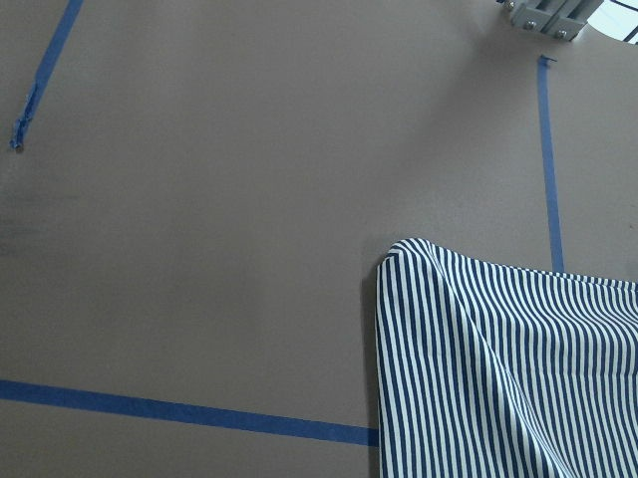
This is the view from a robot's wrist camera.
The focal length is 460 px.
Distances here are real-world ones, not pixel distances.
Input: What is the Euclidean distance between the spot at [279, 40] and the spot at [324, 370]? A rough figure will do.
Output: 27 centimeters.
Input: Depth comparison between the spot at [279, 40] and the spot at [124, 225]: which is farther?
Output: The spot at [279, 40].
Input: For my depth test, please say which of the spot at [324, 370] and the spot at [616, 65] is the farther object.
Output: The spot at [616, 65].
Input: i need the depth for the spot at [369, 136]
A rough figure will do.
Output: 36 centimeters.
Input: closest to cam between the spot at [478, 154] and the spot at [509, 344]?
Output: The spot at [509, 344].
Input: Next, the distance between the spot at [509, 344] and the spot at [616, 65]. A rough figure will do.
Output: 32 centimeters.
